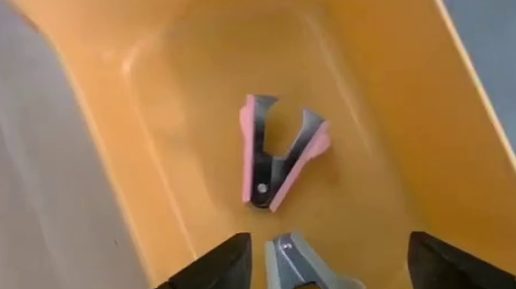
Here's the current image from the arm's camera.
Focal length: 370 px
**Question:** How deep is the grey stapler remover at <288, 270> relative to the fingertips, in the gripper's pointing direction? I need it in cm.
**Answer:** Around 5.2 centimetres to go.

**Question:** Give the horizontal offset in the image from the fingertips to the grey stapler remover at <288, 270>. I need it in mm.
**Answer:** 17 millimetres left or so.

